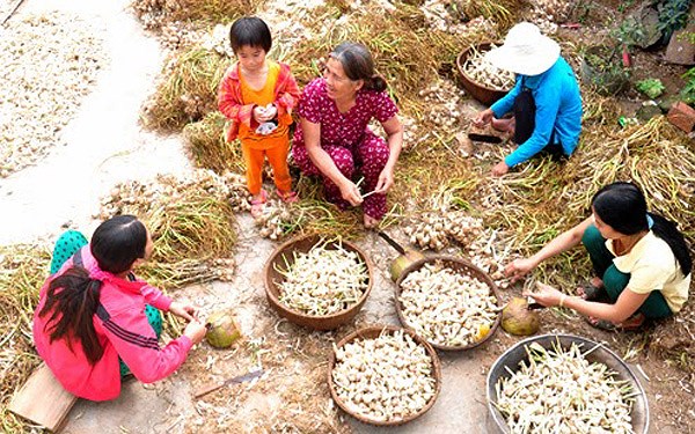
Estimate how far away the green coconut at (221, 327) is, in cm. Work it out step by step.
Opposite edges: (223, 310), (223, 348)
True size ≈ 19.2 cm
Size in the image = 348 - 310 = 38 px
Focal length ≈ 630 px
Distance from the camera = focal length * true size / size in the image = 630 * 19.2 / 38 = 318.3 cm
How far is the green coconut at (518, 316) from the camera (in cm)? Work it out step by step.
Opposite edges: (500, 317), (540, 317)
True size ≈ 20.1 cm
Size in the image = 540 - 500 = 40 px
Distance from the camera = focal length * true size / size in the image = 630 * 20.1 / 40 = 316.6 cm
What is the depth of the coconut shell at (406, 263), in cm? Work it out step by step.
Opposite edges: (392, 279), (422, 253)
True size ≈ 21.7 cm
Size in the image = sqrt((422 - 392)^2 + (279 - 253)^2) = 40 px
Distance from the camera = focal length * true size / size in the image = 630 * 21.7 / 40 = 341.8 cm
